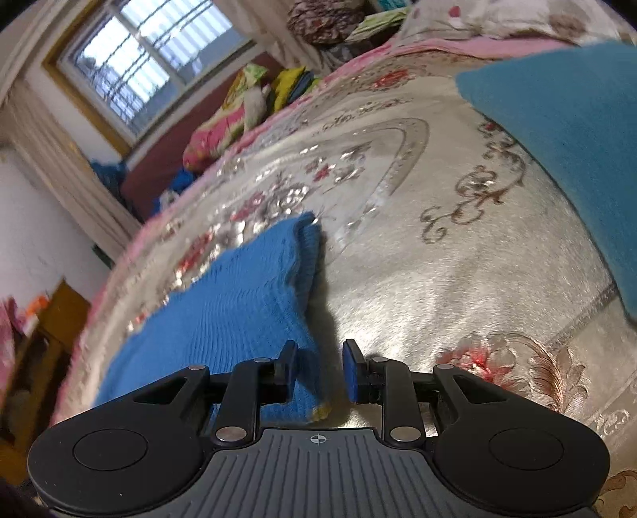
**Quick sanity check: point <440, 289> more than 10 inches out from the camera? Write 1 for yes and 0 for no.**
0

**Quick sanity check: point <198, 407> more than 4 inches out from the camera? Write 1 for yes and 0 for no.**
0

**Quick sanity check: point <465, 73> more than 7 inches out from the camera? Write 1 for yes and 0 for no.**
1

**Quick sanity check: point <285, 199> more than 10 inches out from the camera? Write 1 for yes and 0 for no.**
1

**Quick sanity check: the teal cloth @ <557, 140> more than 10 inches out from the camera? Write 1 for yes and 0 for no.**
0

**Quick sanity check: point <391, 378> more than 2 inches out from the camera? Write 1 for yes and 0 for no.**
1

